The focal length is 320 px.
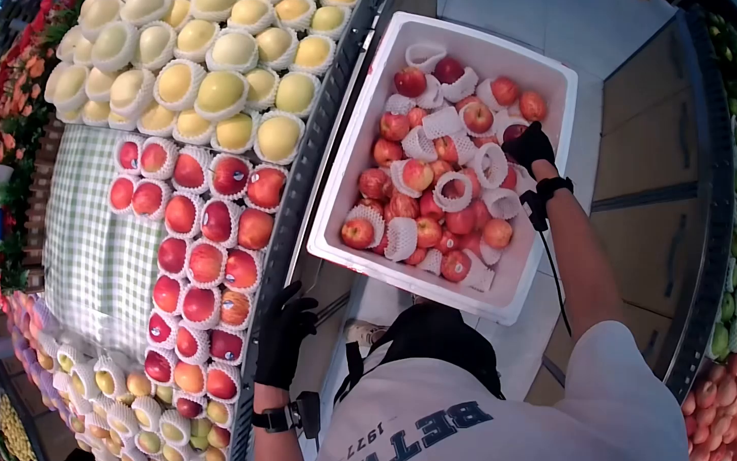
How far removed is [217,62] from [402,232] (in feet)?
1.722

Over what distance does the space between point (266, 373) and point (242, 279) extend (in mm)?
217

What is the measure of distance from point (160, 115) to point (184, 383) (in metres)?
0.564

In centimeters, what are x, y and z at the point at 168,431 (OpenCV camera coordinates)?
(-46.3, 44.9, 50.5)

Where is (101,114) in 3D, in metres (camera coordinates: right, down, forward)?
(-0.572, -0.274, 0.465)

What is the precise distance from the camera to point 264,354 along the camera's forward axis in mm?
407

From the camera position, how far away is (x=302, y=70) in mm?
554

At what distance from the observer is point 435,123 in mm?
705

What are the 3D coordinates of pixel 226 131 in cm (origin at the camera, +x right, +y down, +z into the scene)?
(-25.8, -18.9, 52.2)

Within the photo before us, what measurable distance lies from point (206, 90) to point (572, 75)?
2.505 ft

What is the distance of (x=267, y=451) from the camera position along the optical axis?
0.357 m

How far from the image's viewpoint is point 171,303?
548 mm

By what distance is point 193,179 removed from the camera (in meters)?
0.546

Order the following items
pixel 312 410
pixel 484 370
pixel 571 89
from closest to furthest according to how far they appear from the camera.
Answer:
pixel 312 410
pixel 484 370
pixel 571 89

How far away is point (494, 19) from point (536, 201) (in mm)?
1545

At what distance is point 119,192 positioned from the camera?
51.8cm

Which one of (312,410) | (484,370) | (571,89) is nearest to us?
(312,410)

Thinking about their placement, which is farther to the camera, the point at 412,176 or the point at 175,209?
the point at 412,176

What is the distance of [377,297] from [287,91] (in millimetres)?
1151

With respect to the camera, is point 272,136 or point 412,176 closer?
point 272,136

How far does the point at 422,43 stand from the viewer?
0.700 m

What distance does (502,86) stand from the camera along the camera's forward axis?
690 millimetres
